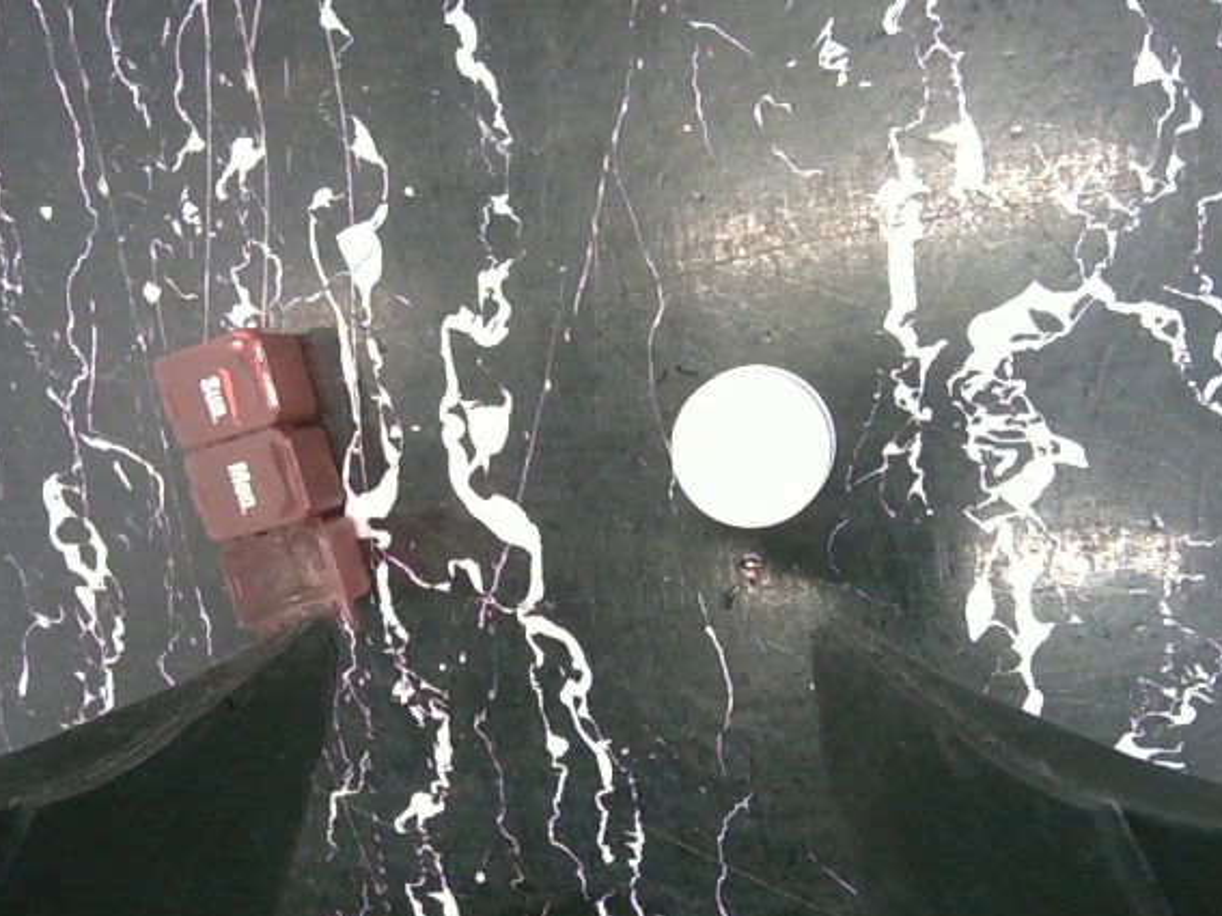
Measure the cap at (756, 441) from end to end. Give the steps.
Real span ≈ 4.0 cm
Edge pixels: (694, 504), (811, 387)
Apparent span = √((811 - 694)² + (504 - 387)²) = 165 px
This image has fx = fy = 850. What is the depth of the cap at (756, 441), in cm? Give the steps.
Distance from the camera = focal length · real span / apparent span = 850 · 4.0 / 165 = 20.6 cm
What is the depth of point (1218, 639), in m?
0.193
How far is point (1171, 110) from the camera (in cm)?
17.4
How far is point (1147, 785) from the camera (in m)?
0.076
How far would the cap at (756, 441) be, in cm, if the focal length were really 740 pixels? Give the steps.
Distance from the camera = focal length · real span / apparent span = 740 · 4.0 / 165 = 17.9 cm
